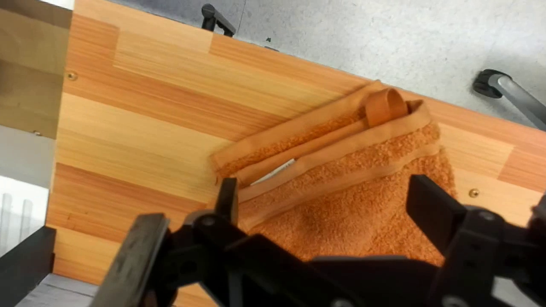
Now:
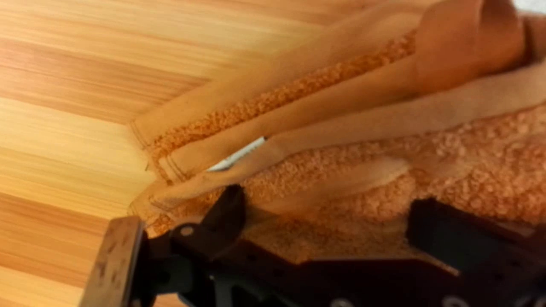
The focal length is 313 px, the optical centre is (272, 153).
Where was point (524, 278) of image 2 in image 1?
on the gripper
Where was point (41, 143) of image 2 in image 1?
[163, 149]
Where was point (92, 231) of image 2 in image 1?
[182, 211]
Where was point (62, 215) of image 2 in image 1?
[162, 199]
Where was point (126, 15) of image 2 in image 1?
[245, 79]
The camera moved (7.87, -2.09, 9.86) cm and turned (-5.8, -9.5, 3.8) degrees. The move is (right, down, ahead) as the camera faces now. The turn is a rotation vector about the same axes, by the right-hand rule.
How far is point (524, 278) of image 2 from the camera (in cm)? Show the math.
Same point in image 1: it moves with the camera, so can't triangulate
Depth ≈ 7.7 cm
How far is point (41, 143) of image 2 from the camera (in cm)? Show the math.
Same point in image 1: (163, 149)
Lens distortion: small
Corrected for the turn = (163, 149) rotated by (5.8, 9.5, -3.8) degrees = (217, 123)
Shift in x = 217 - 41 = 176 px
Pixels from centre = 217 - 272 = -55 px
Depth = (focal length * move right - pixels from centre * move ahead) / shift = (313 * 7.87 - (-55) * 9.86) / 176 = (2463.31 - (-542.3)) / 176 = 3005.61 / 176 = 17.1 cm
